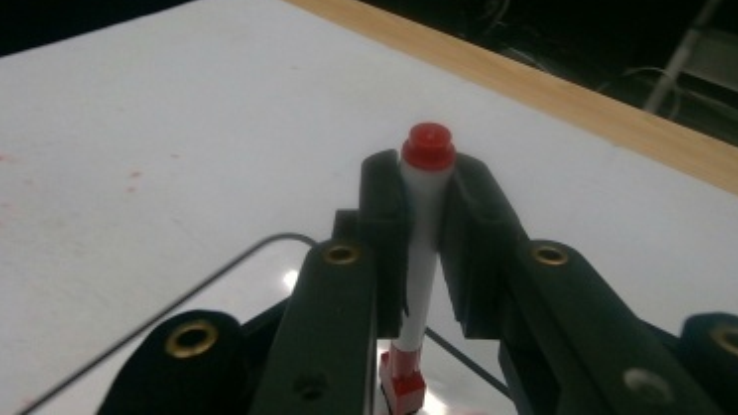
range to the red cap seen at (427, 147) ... 8.9 centimetres.
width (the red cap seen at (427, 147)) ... 1.0 centimetres.
